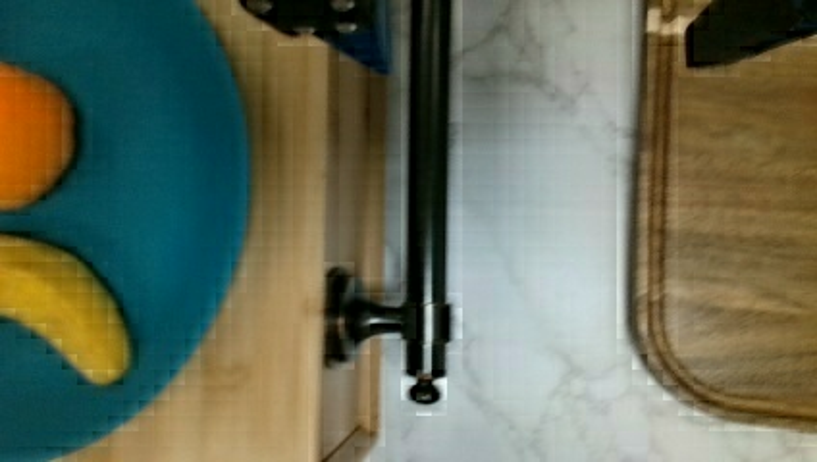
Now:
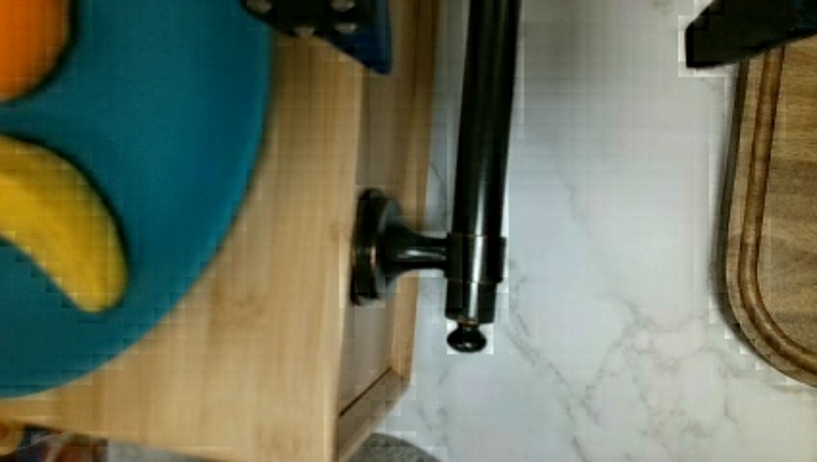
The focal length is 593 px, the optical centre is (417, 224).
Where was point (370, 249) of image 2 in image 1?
[338, 318]
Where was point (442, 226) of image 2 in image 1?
[398, 295]
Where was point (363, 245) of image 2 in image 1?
[333, 315]
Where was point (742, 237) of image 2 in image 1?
[649, 296]
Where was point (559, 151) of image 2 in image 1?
[497, 225]
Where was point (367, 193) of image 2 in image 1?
[332, 271]
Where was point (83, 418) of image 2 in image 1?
out of view
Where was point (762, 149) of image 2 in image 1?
[657, 223]
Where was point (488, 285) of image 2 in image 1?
[440, 345]
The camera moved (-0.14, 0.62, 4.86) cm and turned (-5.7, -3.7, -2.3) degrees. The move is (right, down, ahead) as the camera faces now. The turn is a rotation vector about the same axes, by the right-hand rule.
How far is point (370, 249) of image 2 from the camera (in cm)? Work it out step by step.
In image 1: (338, 318)
Lens distortion: small
Without the rotation = (338, 318) rotated by (5.7, 3.7, 2.3) degrees = (375, 255)
Shift in y = 255 − 249 = 6 px, too small to triangulate
Depth ≈ 23.3 cm
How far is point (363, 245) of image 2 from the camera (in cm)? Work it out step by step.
In image 1: (333, 315)
Lens distortion: small
Without the rotation = (333, 315) rotated by (5.7, 3.7, 2.3) degrees = (370, 252)
Shift in x = 370 − 363 = 7 px, too small to triangulate
Depth ≈ 23.3 cm
